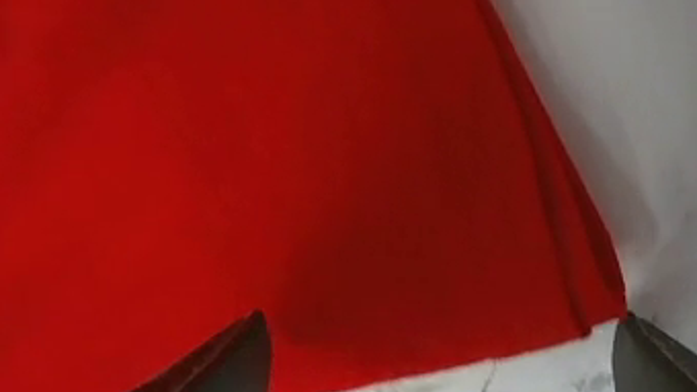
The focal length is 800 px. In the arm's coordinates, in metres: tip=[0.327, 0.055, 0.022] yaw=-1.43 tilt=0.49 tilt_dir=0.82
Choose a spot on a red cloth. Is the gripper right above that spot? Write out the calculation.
Red cloth: pixel (160, 70)
Where the gripper would land: (459, 307)
Error right in the picture ≈ -0.058 m
Error up in the picture ≈ 0.044 m
Picture right, in the arm's axes = (cos(yaw), sin(yaw)) = (cos(-1.43), sin(-1.43)) = (0.140, -0.990)
Picture up, in the arm's axes = (-sin(yaw), cos(yaw)) = (0.990, 0.140)
Move = error right × picture right + error up × picture up = -0.058 × (0.140, -0.990) + 0.044 × (0.990, 0.140) = (0.035, 0.064) m
Target = tip + move = (0.327, 0.055) + (0.035, 0.064) = (0.362, 0.119) m
Distance to move = √(0.035² + 0.064²) = 0.073 m
Lined up (within 0.02 m)? 0.073 ≥ 0.02, so no
